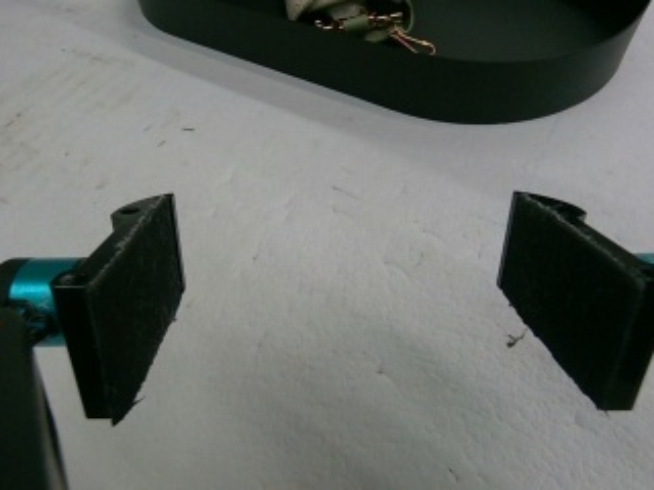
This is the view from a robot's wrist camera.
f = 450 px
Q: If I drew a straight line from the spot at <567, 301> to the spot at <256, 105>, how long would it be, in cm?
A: 16.5 centimeters
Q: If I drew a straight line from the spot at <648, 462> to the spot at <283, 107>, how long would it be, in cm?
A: 18.1 centimeters
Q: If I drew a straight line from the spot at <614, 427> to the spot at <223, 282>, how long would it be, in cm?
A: 11.9 centimeters
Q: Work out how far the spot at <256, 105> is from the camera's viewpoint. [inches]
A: 8.2 inches
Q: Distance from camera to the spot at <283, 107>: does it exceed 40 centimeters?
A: no
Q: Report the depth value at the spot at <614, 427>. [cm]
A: 11.8 centimeters
